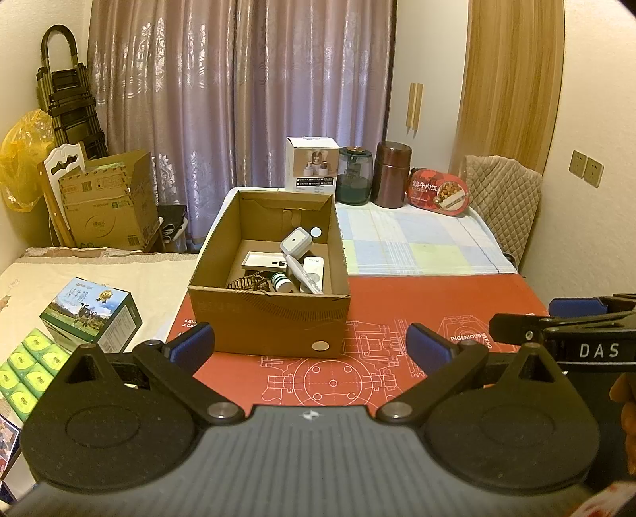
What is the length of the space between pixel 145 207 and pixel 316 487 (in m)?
1.405

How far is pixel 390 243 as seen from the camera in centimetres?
72.4

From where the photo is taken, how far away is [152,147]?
62.73 inches

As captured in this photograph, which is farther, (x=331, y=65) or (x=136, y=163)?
(x=331, y=65)

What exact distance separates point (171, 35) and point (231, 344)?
1.739 m

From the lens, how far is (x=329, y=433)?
0.053 m

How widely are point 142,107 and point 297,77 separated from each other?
960 millimetres

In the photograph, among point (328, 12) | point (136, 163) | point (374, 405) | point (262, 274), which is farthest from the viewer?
point (328, 12)

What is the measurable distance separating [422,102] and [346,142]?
0.611 m

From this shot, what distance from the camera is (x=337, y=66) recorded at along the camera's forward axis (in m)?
1.406

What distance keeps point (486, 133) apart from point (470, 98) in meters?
0.144

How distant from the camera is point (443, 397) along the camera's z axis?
64 mm

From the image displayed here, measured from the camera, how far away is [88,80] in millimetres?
1272

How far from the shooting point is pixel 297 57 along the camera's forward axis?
1.393 meters

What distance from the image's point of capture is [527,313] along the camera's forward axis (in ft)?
1.688

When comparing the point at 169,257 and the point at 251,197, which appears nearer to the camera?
the point at 251,197

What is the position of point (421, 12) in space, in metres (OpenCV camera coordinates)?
(0.500, -1.085, 0.943)

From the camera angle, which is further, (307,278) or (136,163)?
(136,163)

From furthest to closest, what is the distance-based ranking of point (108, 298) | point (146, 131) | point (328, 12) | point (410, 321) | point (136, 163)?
point (146, 131)
point (328, 12)
point (136, 163)
point (108, 298)
point (410, 321)

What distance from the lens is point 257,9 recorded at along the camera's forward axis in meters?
1.176

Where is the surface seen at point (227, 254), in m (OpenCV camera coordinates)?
(-0.163, 0.003, 0.569)

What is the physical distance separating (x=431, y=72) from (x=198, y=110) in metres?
1.266

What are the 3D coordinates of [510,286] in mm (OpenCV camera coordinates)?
(479, 81, 591)
